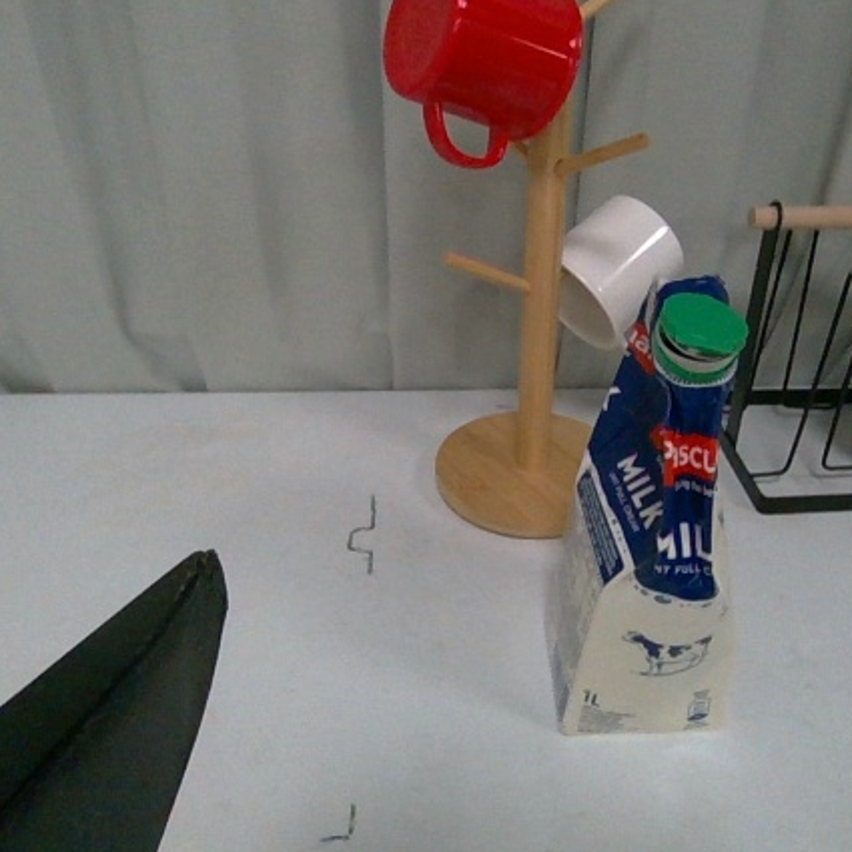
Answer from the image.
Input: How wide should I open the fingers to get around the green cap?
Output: 28 mm.
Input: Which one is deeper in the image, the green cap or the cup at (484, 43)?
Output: The cup.
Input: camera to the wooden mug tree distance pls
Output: 514 mm.
